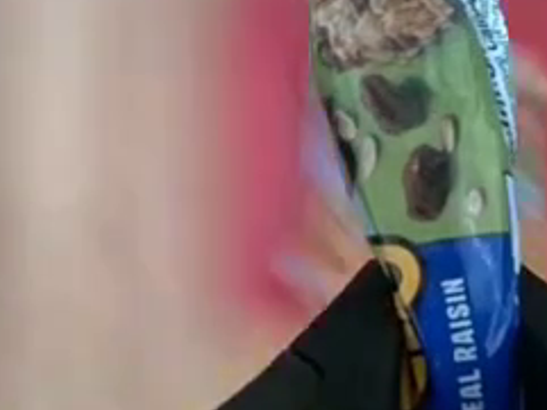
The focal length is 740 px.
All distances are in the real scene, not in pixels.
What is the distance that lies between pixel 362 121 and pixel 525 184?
285mm

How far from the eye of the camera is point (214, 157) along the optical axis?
1.120ft

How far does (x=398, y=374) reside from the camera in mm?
80

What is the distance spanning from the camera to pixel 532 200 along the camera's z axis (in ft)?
1.124

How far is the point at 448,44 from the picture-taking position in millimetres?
79

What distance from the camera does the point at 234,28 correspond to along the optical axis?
1.184ft

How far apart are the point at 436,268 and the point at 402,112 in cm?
1.8

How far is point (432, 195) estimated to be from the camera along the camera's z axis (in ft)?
0.259

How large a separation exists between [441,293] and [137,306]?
0.828 ft

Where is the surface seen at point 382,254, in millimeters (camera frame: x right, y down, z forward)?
(12, 5, 80)

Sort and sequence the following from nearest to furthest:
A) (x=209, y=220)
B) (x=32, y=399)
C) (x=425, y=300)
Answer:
(x=425, y=300)
(x=32, y=399)
(x=209, y=220)

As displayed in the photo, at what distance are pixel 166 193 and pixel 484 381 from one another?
26.4cm

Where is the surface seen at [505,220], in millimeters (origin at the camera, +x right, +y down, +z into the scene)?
(26, 2, 78)

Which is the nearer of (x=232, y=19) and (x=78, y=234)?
(x=78, y=234)

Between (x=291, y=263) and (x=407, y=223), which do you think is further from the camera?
(x=291, y=263)

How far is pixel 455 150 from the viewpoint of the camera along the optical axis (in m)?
0.078

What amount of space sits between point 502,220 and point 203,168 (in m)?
0.267

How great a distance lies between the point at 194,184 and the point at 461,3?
0.263 meters

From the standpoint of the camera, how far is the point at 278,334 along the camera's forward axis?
0.326 metres

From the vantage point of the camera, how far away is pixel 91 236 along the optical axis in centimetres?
32.1

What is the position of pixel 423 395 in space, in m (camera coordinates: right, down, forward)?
(0.017, 0.021, 0.080)

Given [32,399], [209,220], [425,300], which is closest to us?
[425,300]

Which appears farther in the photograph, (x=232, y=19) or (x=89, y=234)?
(x=232, y=19)
